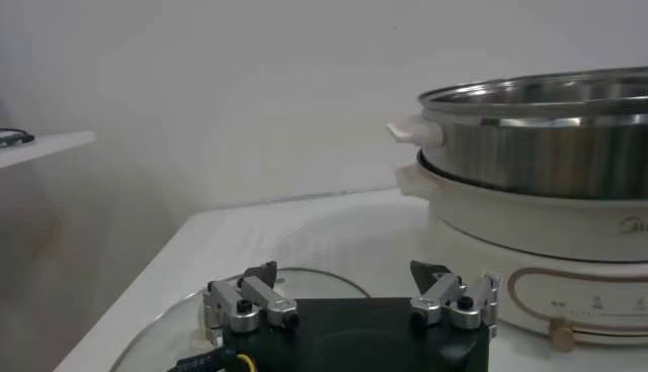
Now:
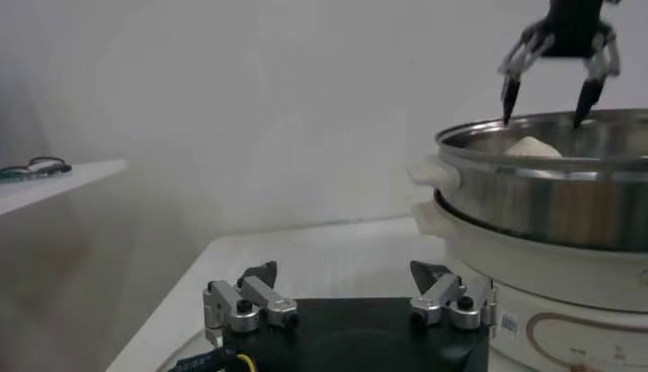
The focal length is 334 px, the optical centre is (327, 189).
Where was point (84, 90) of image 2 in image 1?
[46, 56]
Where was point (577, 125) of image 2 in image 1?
[560, 87]
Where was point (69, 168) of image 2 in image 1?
[31, 138]
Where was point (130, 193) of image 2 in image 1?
[103, 168]
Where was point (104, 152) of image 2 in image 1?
[73, 124]
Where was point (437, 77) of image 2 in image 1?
[421, 43]
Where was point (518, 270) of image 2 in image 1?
[501, 226]
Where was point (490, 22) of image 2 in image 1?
out of view
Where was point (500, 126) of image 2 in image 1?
[484, 90]
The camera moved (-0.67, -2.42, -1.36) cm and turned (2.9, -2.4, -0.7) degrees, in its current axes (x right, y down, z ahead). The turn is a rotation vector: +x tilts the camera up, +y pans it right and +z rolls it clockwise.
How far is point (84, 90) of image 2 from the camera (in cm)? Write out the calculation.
Same point in image 1: (46, 56)
Lens distortion: small
Without the rotation = (46, 56) rotated by (-2.9, 2.4, 0.7) degrees = (75, 76)
Disparity in y = 76 - 90 = -14 px
Pixels from centre = 76 - 189 = -113 px
Depth = (focal length * move down - pixels from centre * move ahead) / disparity = (334 * (-2.42) - (-113) * (-1.36)) / (-14) = (-808.28 - 153.68) / (-14) = -961.96 / (-14) = 68.7 cm
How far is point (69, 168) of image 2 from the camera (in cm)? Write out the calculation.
Same point in image 1: (31, 138)
Lens distortion: small
Without the rotation = (31, 138) rotated by (-2.9, 2.4, 0.7) degrees = (57, 153)
Disparity in y = 153 - 168 = -15 px
Pixels from centre = 153 - 189 = -36 px
Depth = (focal length * move down - pixels from centre * move ahead) / disparity = (334 * (-2.42) - (-36) * (-1.36)) / (-15) = (-808.28 - 48.96) / (-15) = -857.24 / (-15) = 57.1 cm
